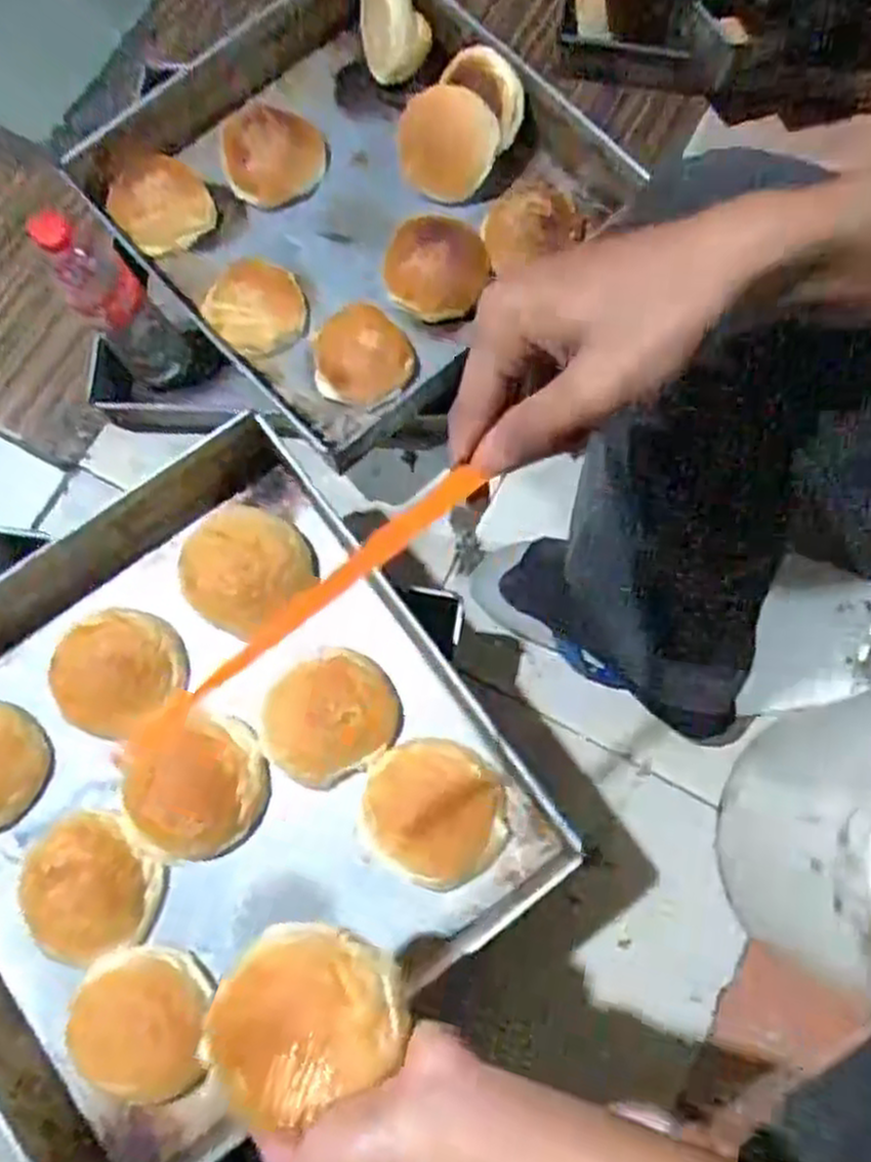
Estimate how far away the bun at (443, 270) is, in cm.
82.3
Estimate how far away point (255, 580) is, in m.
0.626
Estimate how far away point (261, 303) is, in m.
0.792
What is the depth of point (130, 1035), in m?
0.550
